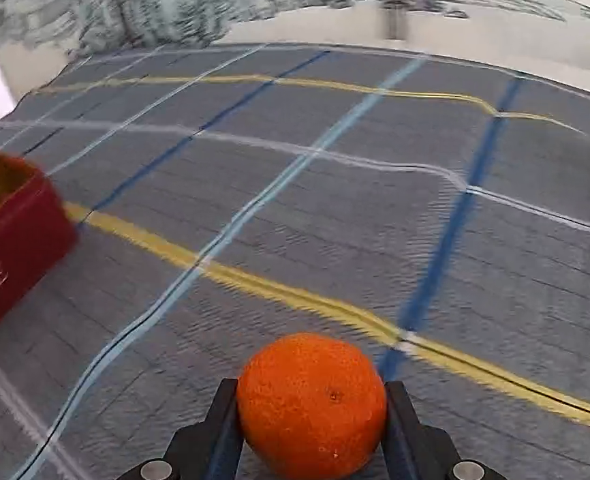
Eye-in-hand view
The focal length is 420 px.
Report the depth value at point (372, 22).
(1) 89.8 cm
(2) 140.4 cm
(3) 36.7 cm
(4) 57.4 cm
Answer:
(4)
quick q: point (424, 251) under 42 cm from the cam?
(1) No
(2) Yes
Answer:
(2)
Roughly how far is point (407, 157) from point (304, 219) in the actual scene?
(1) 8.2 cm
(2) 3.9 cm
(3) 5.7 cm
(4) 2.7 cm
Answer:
(1)
